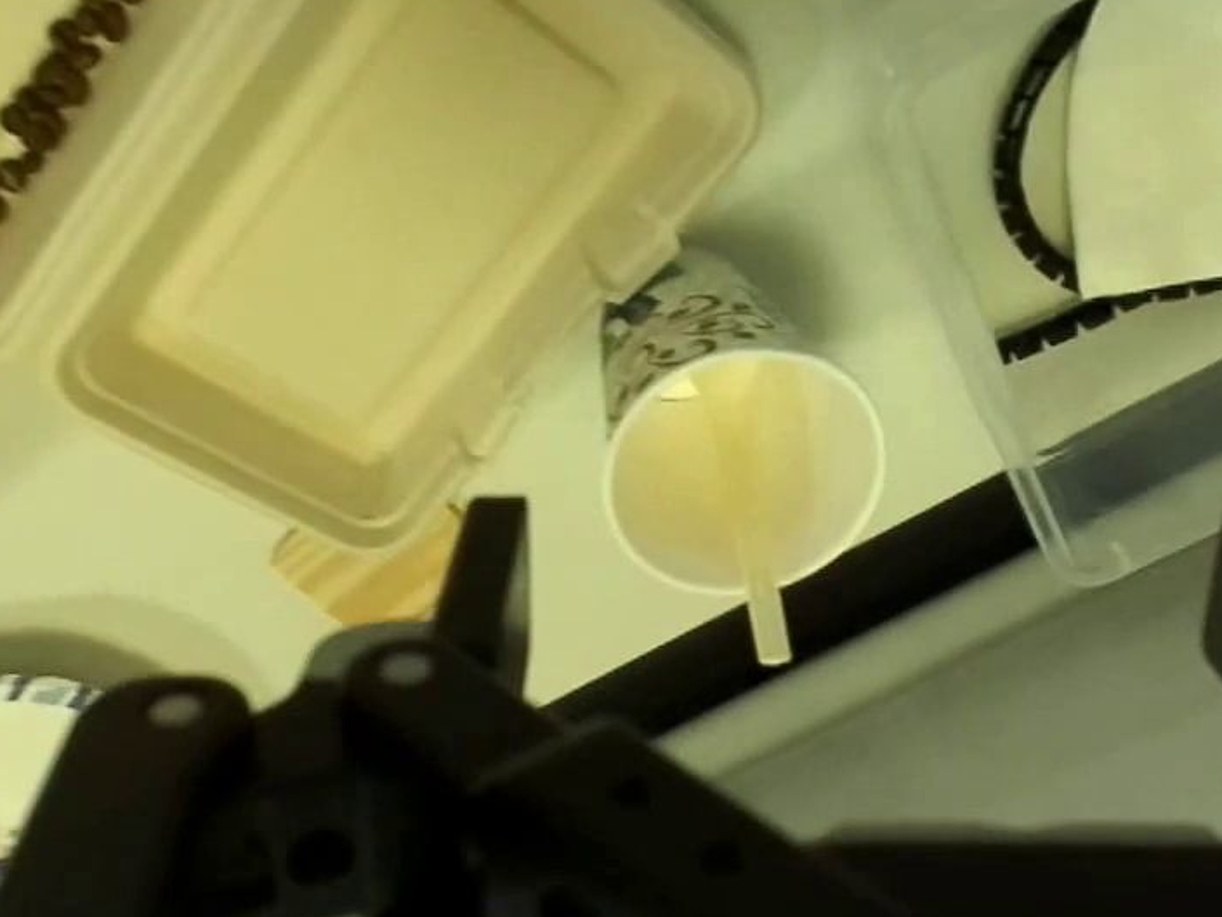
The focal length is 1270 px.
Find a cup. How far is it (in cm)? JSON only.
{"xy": [747, 462], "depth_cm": 43.1}
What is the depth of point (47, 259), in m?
0.407
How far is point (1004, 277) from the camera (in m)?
0.495
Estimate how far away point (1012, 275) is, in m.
0.495
